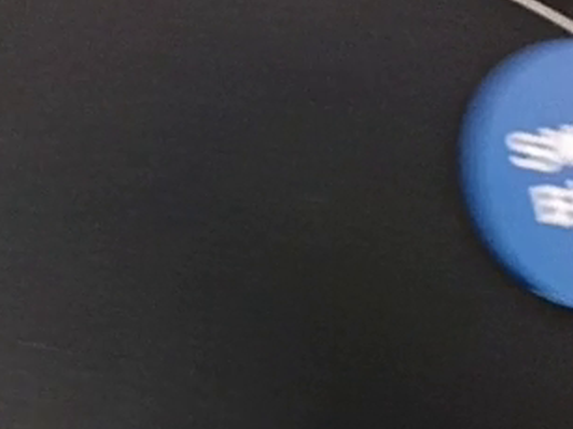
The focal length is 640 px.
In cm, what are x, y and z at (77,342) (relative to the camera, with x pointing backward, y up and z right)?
(-10.2, -2.1, -3.5)

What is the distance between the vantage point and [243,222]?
10.5 cm

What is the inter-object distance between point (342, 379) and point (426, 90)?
50 mm

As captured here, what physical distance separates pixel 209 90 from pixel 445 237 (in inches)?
1.85

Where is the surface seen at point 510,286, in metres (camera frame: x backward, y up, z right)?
(-0.099, -0.011, 0.036)

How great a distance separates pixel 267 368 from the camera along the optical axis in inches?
3.91

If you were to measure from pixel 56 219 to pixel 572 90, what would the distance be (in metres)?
0.091

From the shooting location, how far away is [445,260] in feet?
0.331

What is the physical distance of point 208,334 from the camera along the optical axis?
101 millimetres

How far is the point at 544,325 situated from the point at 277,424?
0.046 meters

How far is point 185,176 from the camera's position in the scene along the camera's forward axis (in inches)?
4.21

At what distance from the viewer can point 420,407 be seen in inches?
3.79

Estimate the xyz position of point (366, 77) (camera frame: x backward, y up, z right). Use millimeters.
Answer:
(-108, 24, 13)

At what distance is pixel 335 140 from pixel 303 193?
10 millimetres

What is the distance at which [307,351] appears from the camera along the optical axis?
0.099 metres

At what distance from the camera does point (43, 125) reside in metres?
0.111

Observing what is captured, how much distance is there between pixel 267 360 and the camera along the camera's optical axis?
10.0 centimetres
